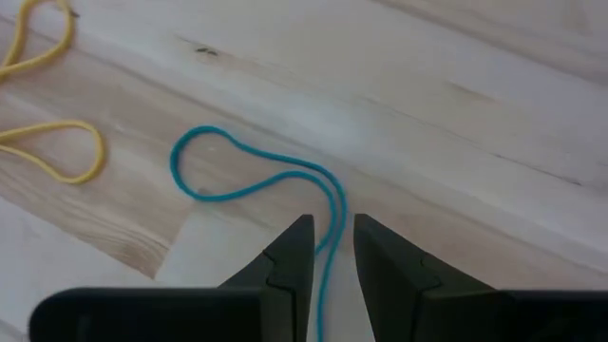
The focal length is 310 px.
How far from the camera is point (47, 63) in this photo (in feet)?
0.50

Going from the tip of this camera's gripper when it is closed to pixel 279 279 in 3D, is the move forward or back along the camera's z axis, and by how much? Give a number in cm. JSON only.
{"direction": "back", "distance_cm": 4.7}

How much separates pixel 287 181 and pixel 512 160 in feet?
0.31

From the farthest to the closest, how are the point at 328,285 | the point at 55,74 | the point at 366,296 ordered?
the point at 55,74 → the point at 328,285 → the point at 366,296

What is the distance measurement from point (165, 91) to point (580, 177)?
183mm

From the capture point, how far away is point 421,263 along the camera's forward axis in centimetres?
7.0

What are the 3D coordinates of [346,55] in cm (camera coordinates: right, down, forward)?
(1.9, -5.4, 14.1)

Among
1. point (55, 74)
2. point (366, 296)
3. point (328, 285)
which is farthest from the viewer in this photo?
point (55, 74)

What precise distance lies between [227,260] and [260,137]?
5.5 cm

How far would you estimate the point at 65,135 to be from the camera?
0.476 feet

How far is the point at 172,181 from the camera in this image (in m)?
0.14

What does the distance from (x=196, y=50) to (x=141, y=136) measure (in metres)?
0.05

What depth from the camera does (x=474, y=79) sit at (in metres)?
0.14

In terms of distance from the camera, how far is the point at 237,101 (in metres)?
0.14

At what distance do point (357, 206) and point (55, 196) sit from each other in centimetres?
13.7

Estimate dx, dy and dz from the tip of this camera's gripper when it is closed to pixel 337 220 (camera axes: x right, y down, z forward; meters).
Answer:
(0.003, 0.001, 0.020)

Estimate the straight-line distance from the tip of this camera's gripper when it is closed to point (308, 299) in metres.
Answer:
0.03

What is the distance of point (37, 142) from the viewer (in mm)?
145

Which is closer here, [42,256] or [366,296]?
[366,296]

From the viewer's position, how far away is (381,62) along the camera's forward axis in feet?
0.46

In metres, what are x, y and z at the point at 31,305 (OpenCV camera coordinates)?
(-0.118, 0.057, 0.133)

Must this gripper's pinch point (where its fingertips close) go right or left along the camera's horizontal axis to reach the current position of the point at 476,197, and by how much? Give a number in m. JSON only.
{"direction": "right", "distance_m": 0.060}

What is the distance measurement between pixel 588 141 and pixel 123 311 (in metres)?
0.17

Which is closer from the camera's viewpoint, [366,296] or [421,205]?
[366,296]

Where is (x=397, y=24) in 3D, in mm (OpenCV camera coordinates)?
(43, -69, 142)

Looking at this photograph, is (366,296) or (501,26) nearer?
(366,296)

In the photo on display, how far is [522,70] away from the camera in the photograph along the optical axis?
134mm
